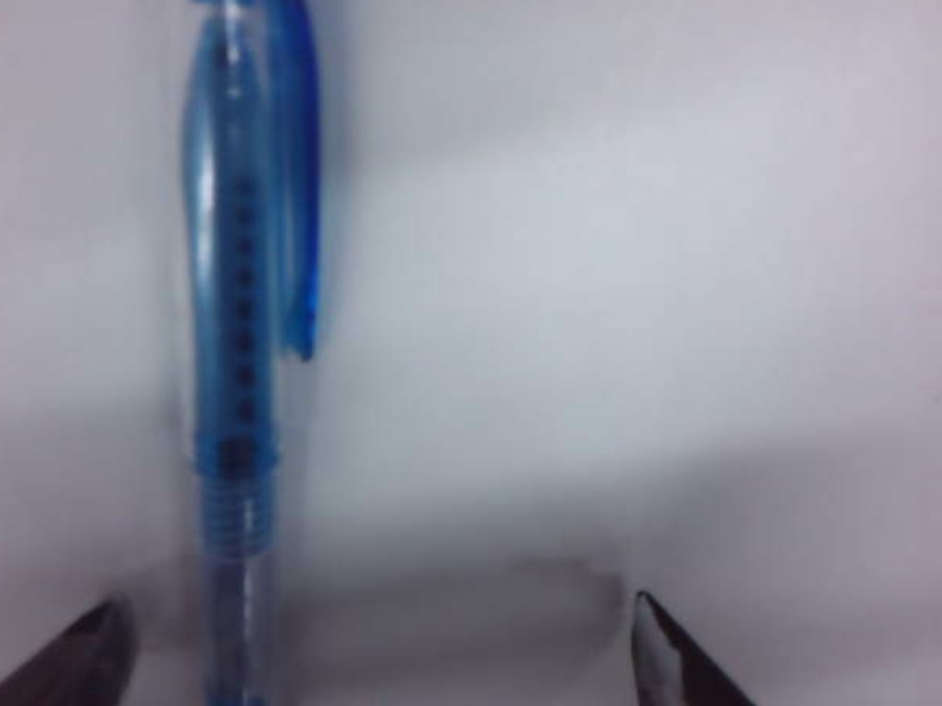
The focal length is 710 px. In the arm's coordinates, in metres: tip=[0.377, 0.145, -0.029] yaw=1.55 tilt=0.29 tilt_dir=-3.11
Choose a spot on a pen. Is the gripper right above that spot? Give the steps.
Pen: pixel (251, 126)
Where the gripper would land: (390, 551)
Offset right in the picture ~ -0.015 m
Offset up in the picture ~ 0.061 m
Picture right, in the arm's axes = (cos(yaw), sin(yaw)) = (cos(1.55), sin(1.55)) = (0.021, 1.000)
Picture up, in the arm's axes = (-sin(yaw), cos(yaw)) = (-1.000, 0.021)
Move = offset right * picture right + offset up * picture up = -0.015 * (0.021, 1.000) + 0.061 * (-1.000, 0.021) = (-0.061, -0.014) m
Target = tip + move = (0.377, 0.145) + (-0.061, -0.014) = (0.316, 0.131) m
Distance to move = sqrt((-0.061)**2 + (-0.014)**2) = 0.063 m
Lined up (within 0.02 m)? 0.063 >= 0.02, so no
